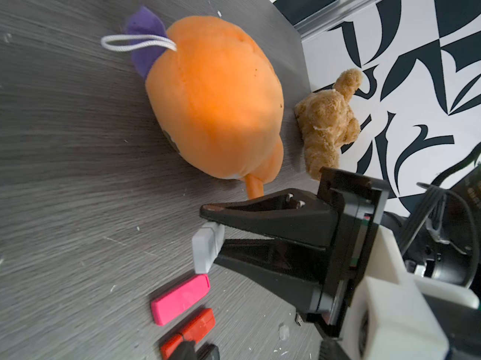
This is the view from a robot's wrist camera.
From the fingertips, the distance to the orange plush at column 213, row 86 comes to 5.8 inches.
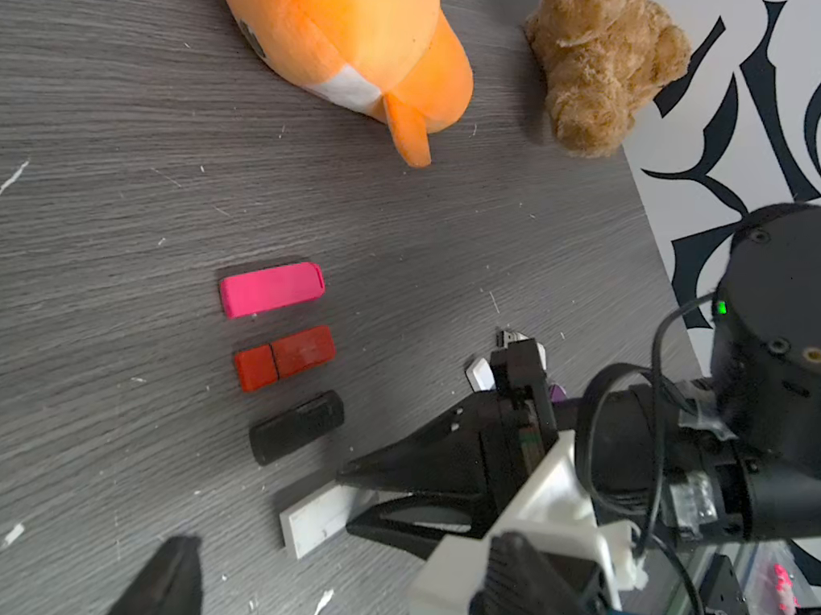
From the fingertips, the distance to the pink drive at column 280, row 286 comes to 7.0 inches.
